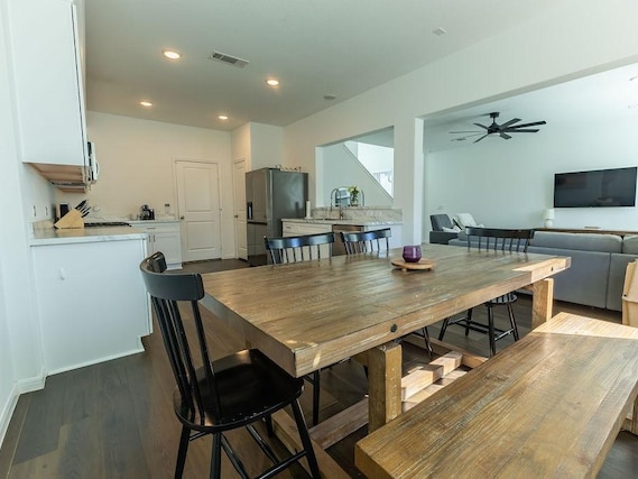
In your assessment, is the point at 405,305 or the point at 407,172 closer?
the point at 405,305

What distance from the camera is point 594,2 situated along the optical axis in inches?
94.2

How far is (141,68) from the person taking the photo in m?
3.89

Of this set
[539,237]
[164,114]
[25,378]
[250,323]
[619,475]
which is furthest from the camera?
[164,114]

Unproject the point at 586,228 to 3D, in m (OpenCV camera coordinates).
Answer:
(5.35, -0.23, 6.14)

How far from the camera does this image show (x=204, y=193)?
6.84 m

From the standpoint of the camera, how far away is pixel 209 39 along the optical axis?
320 centimetres

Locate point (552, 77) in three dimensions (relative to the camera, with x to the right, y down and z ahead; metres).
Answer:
(2.02, -1.39, 2.67)

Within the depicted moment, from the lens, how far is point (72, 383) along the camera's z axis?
7.03ft

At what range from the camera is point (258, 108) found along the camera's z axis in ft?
17.4

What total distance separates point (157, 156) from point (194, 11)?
4088 mm

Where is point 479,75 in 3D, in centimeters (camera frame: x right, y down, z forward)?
(163, -166, 318)

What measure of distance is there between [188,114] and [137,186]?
1674 mm

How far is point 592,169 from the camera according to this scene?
6118 mm

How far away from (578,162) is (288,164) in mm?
5911

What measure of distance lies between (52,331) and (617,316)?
15.6 ft

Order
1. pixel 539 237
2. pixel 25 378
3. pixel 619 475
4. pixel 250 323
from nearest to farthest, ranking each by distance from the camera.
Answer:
pixel 250 323 < pixel 619 475 < pixel 25 378 < pixel 539 237

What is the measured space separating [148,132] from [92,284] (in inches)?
186

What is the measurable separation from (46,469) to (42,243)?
136 cm

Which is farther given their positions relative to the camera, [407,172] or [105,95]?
[105,95]

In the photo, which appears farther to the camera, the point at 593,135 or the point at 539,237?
the point at 593,135

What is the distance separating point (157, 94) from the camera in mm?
4759

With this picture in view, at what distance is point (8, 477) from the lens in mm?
1411
